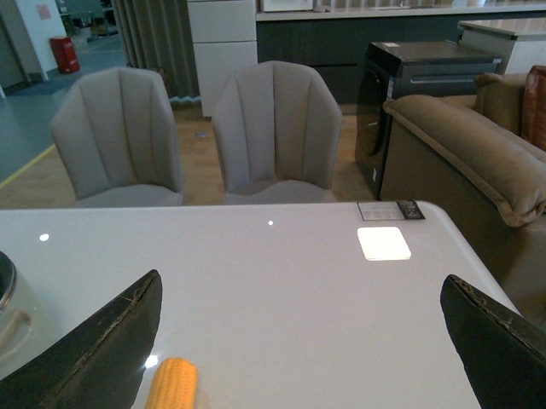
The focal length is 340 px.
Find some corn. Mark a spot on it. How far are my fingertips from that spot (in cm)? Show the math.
Where the fingertips would meet: at (299, 284), depth ≈ 10.0 cm
Corn: at (173, 388), depth ≈ 37.3 cm
Ahead = object depth - fingertip depth = 37.3 - 10.0 = 27.3 cm
Right of the fingertips ≈ -11.8 cm
Down from the fingertips ≈ 17.6 cm
Distance = sqrt(ahead^2 + right^2 + down^2) = sqrt(27.3^2 + (-11.8)^2 + 17.6^2) = 34.6 cm
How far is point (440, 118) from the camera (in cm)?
127.5
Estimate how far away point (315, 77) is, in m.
1.109
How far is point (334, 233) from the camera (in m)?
0.713
